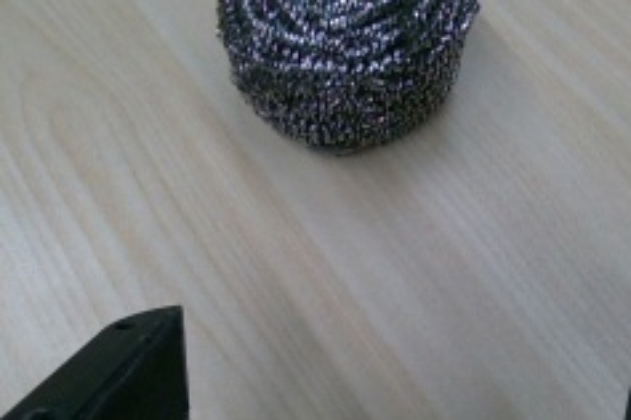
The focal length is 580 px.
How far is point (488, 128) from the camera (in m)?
0.152
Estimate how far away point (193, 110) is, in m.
0.156
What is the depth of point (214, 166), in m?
0.152
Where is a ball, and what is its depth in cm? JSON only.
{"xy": [347, 46], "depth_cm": 11.7}
